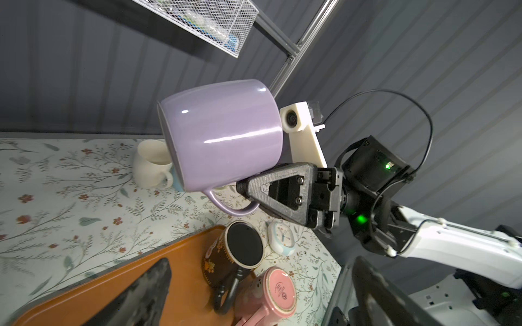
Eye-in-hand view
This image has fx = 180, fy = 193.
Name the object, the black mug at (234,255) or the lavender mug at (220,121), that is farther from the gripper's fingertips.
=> The black mug
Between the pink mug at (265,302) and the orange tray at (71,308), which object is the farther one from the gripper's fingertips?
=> The orange tray
